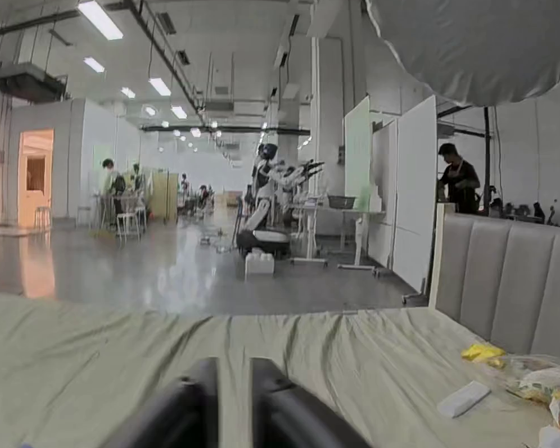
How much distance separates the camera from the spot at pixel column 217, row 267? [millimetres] That's 3752 millimetres.
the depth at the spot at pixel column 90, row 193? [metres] The spot at pixel column 90, row 193 sits about 6.260 metres away.
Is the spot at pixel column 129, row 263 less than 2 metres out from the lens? no
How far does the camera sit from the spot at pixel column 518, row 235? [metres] It's about 0.715 metres away.
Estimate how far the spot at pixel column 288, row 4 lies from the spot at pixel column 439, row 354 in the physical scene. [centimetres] The distance is about 669.3 centimetres.
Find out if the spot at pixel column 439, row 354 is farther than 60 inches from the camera no
